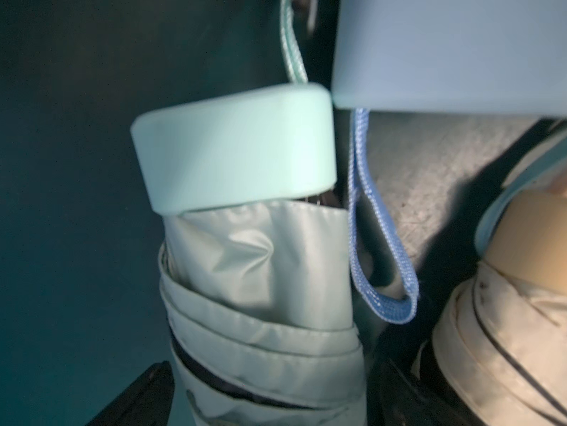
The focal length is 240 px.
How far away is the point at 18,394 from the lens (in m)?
0.126

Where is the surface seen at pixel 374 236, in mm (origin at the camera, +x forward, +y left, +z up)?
(87, -33, -9)

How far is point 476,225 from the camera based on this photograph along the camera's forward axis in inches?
3.30

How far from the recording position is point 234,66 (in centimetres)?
7.5

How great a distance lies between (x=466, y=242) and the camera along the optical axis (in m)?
0.086

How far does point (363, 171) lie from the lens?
74 mm

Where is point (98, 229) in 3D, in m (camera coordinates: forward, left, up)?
(0.094, 0.076, -0.006)

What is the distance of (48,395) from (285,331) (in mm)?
163

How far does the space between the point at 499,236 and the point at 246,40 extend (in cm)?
9.1

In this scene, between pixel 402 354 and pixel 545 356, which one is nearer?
pixel 545 356

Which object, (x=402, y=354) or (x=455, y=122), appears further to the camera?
(x=402, y=354)

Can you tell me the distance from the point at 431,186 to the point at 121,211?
11.3 centimetres

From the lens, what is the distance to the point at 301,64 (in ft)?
0.224

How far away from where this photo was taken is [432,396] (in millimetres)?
68

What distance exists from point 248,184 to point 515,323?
0.075 meters

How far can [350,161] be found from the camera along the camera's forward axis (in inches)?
2.95

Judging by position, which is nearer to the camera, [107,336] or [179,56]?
[179,56]
